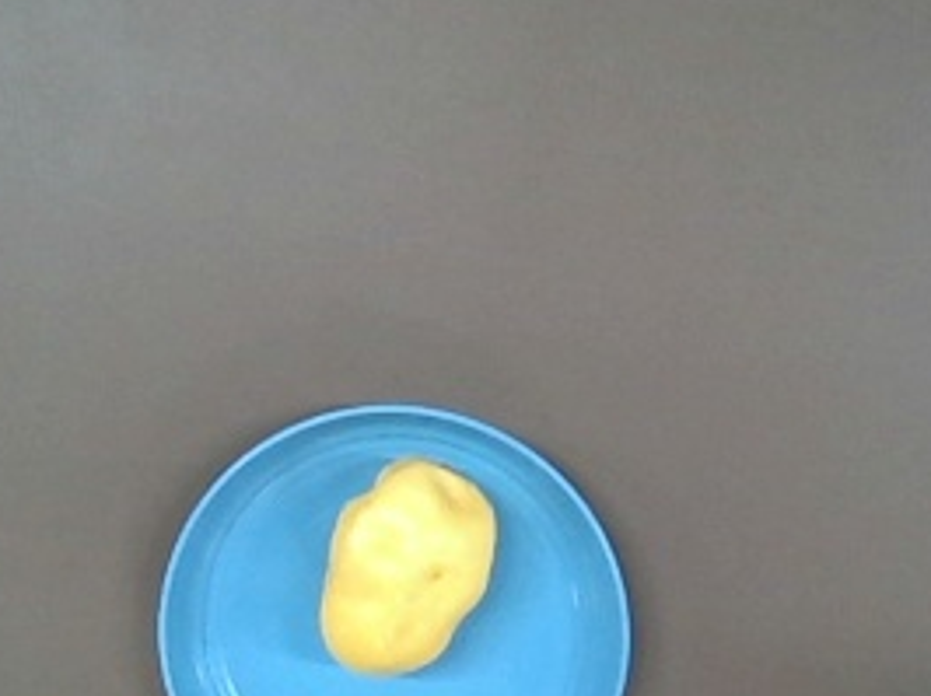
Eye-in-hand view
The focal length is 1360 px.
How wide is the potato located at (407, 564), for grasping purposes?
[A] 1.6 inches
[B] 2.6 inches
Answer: B
